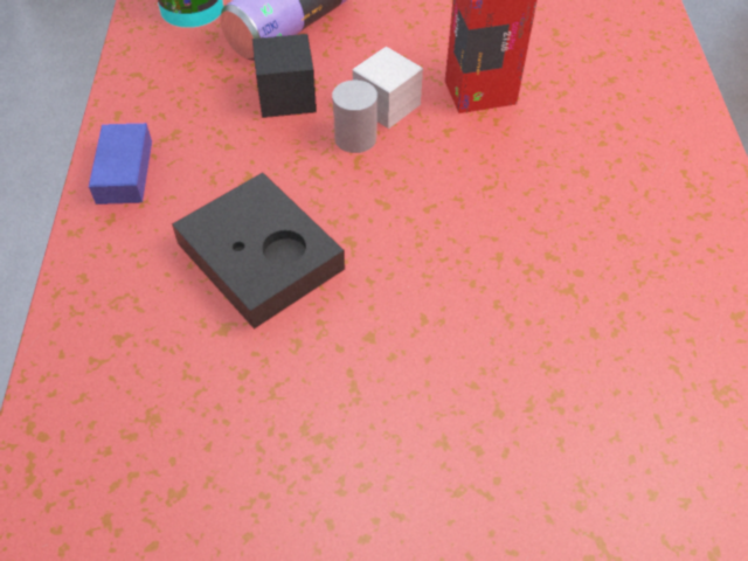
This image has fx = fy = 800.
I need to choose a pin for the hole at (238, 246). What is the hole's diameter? 0.9cm.
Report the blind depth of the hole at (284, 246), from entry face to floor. 1.0cm.
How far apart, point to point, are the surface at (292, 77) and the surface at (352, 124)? 6.8cm.
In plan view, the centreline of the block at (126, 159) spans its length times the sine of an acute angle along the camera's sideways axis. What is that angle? 4°.
